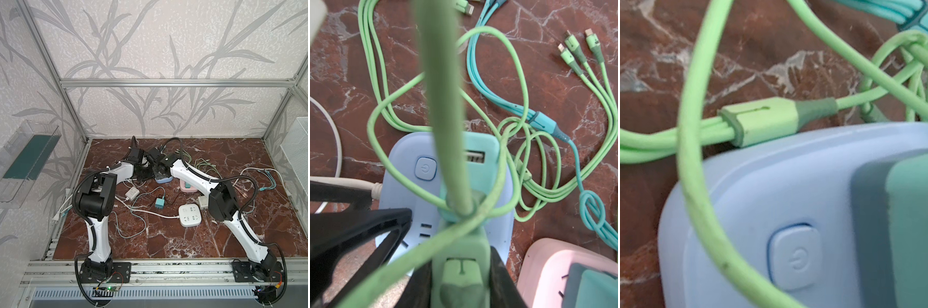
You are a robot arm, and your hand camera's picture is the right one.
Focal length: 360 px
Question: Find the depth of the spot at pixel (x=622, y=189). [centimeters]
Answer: Roughly 9.6 centimeters.

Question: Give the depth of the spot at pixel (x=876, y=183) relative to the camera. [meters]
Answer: Roughly 0.090 meters.

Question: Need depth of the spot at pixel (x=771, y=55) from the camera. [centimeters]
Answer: Roughly 13.1 centimeters.

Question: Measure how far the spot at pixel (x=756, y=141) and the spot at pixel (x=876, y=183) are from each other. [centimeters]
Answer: Roughly 3.5 centimeters.

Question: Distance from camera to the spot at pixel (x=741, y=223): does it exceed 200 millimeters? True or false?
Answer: False.

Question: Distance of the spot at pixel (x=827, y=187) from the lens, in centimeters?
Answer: Roughly 9.6 centimeters.

